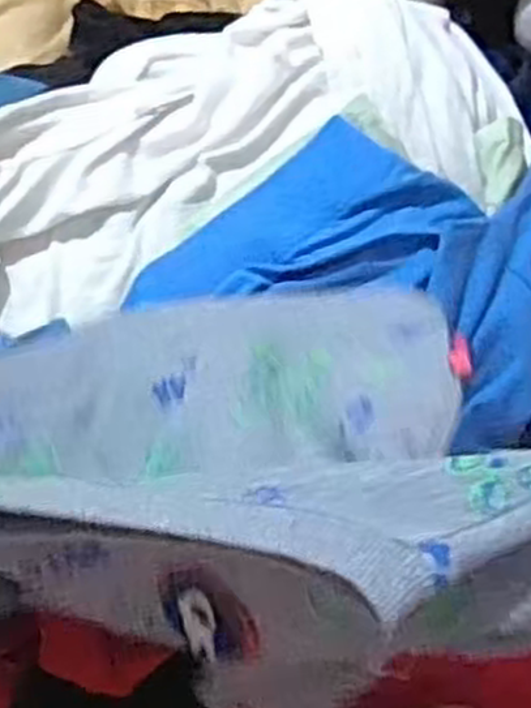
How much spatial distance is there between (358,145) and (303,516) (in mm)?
326

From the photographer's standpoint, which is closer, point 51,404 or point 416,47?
point 51,404

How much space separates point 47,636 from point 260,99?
1.109 ft

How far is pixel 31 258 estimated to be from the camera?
0.58 meters

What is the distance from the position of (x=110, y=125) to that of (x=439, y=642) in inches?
15.10

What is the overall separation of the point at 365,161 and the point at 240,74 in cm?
9.9

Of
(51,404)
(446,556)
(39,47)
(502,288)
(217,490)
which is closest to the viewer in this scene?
(446,556)

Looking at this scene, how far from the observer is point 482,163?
2.032 feet

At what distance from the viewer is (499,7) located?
0.97 m

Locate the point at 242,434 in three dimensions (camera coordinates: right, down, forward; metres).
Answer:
(-0.010, 0.035, 0.425)

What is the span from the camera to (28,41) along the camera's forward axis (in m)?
1.00

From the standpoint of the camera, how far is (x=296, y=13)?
652mm

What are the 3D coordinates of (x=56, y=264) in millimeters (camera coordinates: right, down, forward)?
(-123, -53, 585)

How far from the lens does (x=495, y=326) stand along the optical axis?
0.58 m

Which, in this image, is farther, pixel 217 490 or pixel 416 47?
pixel 416 47

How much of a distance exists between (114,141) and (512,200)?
0.24m

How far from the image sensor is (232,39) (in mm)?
641

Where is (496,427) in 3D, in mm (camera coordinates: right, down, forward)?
(134, 43, 586)

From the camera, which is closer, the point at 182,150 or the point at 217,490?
the point at 217,490

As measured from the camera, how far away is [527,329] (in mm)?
583

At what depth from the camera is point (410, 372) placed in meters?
0.43

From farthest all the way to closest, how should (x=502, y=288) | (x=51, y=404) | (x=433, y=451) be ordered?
(x=502, y=288)
(x=51, y=404)
(x=433, y=451)

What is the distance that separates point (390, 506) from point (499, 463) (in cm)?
3.5
